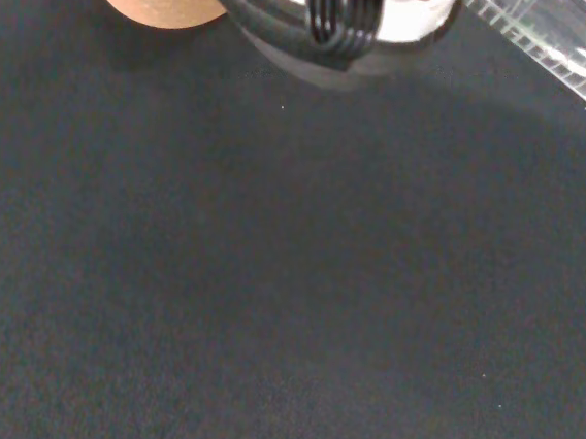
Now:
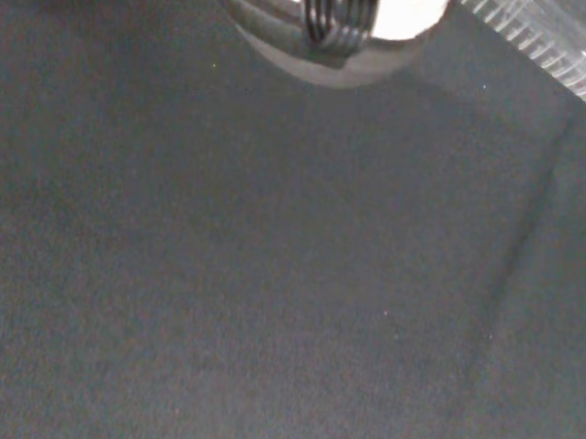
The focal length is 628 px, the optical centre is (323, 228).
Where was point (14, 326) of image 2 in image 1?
[78, 378]
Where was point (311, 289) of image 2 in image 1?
[389, 341]
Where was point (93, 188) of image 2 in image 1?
[161, 234]
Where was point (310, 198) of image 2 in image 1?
[384, 238]
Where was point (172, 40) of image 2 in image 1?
[240, 86]
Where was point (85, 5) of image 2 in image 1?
[159, 61]
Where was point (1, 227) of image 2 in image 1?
[72, 275]
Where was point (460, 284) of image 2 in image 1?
[575, 338]
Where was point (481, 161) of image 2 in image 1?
out of view
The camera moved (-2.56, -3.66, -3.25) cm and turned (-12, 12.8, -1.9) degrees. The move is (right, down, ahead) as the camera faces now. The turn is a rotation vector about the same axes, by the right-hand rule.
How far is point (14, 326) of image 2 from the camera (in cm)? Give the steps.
Match in image 1: (78, 378)
Lens distortion: small
Corrected for the turn = (78, 378) rotated by (12, -12.8, 1.9) degrees = (-96, 242)
Shift in x = -96 − 14 = -110 px
Pixels from centre = -96 − 323 = -419 px
Depth = (focal length × move right − pixels from centre × move ahead) / shift = (628 × (-2.56) − (-419) × (-3.25)) / (-110) = (-1607.68 − 1361.75) / (-110) = -2969.43 / (-110) = 27.0 cm
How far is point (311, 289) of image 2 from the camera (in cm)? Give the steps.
Match in image 1: (389, 341)
Lens distortion: small
Corrected for the turn = (389, 341) rotated by (12, -12.8, 1.9) degrees = (246, 208)
Shift in y = 208 − 289 = -81 px
Pixels from centre = 208 − 228 = -20 px
Depth = (focal length × move down − pixels from centre × move ahead) / shift = (628 × (-3.66) − (-20) × (-3.25)) / (-81) = (-2298.48 − 65) / (-81) = -2363.48 / (-81) = 29.2 cm
